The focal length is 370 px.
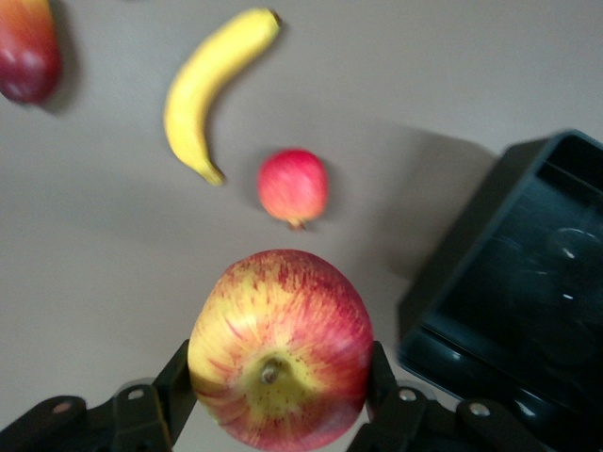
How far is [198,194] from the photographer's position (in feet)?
1.432

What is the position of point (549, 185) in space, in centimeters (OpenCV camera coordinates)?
(26.6, -4.9, 39.2)

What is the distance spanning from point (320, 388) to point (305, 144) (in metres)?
0.330

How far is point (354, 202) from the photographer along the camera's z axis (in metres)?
0.431

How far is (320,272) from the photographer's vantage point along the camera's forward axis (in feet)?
0.447

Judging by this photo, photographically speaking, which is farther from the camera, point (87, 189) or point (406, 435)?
point (87, 189)

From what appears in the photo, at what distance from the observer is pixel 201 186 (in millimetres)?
434

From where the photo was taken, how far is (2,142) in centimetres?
43.2

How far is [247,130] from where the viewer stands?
0.419 m

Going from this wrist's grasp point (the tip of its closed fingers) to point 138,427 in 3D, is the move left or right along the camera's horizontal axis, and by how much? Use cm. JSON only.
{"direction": "left", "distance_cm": 3.1}

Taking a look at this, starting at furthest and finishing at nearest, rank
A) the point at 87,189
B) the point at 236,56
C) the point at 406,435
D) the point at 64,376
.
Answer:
1. the point at 64,376
2. the point at 87,189
3. the point at 236,56
4. the point at 406,435

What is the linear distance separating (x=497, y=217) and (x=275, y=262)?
20.4 cm

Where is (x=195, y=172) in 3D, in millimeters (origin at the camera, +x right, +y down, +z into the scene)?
(-129, -68, 431)

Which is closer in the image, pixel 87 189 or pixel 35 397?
pixel 87 189

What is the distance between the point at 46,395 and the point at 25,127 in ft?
1.178

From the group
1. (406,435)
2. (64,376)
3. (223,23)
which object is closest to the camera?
(406,435)

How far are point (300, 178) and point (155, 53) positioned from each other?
224 millimetres

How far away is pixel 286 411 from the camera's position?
0.126 metres

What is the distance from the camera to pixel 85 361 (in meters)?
0.487

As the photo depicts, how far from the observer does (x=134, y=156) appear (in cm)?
43.0

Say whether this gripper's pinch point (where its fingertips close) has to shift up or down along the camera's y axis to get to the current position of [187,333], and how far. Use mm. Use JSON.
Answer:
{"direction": "down", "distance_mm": 73}

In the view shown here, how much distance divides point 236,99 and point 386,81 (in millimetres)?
169

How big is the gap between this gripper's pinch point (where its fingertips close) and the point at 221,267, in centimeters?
30.5

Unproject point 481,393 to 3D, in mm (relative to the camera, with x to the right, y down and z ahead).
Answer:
(203, 186, 413)

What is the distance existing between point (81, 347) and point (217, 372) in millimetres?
462

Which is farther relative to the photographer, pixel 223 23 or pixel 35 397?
pixel 35 397

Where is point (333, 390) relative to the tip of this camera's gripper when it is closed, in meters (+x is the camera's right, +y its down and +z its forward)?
(0.020, -0.007, -0.038)
